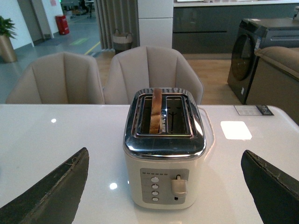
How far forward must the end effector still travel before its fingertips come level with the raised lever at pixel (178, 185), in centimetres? Approx. 14.5 cm.
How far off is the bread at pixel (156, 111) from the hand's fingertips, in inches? Around 10.5 in to the bread at pixel (156, 111).
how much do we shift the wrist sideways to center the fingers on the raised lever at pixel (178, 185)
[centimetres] It's 4.3 cm to the right.
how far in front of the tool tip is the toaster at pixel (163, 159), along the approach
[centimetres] The toaster at pixel (163, 159): 15.1 cm.
